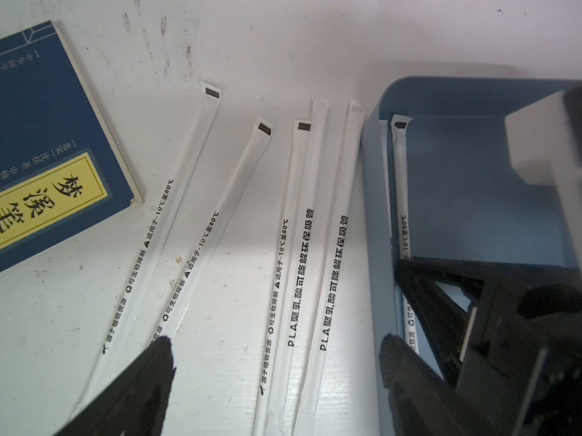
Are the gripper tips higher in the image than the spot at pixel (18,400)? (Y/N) Y
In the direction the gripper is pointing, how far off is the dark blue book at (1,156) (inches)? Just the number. 3.6
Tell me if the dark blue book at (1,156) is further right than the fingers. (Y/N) N
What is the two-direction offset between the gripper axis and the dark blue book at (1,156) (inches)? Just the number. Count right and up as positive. (-6.9, 1.6)
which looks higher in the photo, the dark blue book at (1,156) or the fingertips the dark blue book at (1,156)
